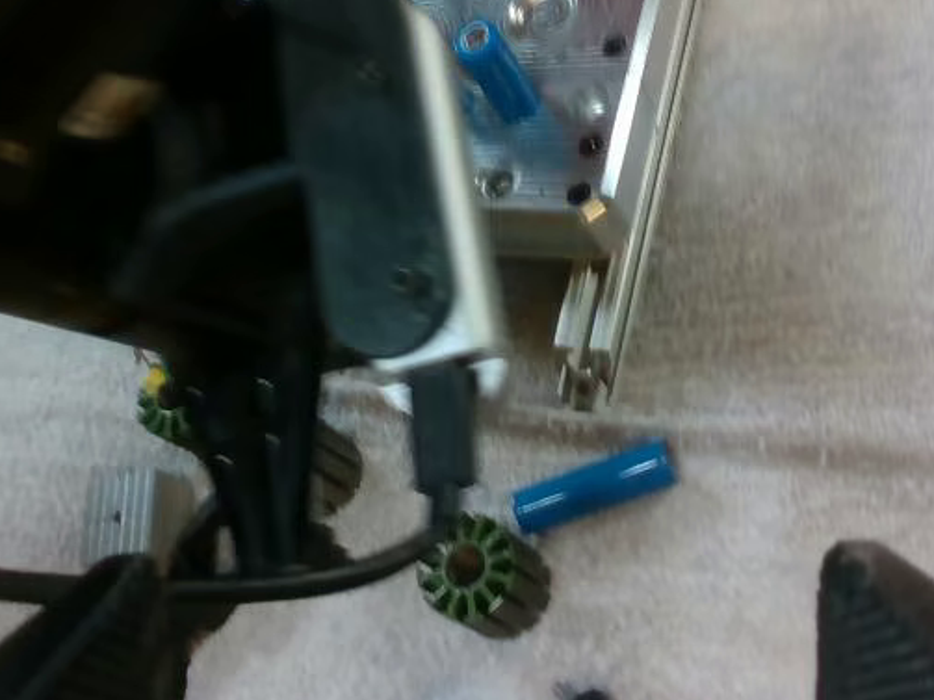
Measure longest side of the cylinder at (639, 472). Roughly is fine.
0.07 metres
